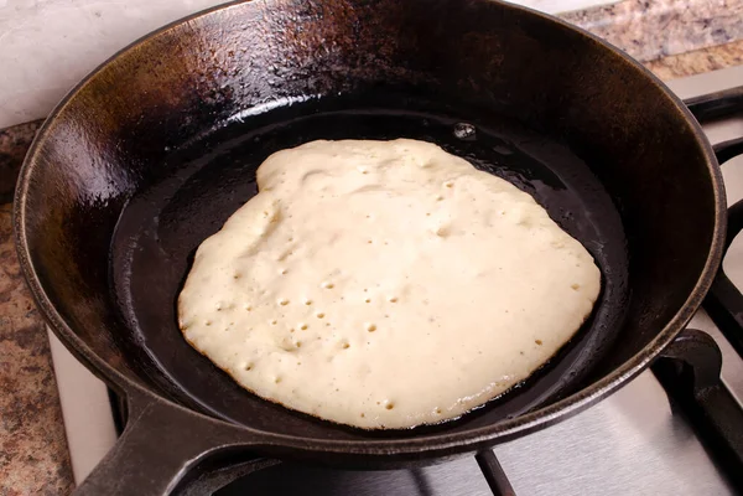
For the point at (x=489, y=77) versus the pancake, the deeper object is the point at (x=489, y=77).
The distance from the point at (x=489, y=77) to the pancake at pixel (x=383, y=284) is 13 cm.
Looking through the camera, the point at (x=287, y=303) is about 41 cm away.
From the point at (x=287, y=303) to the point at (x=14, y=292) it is 12 cm.
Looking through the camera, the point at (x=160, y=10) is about 46 cm away.
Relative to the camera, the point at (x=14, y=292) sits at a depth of 44 cm.
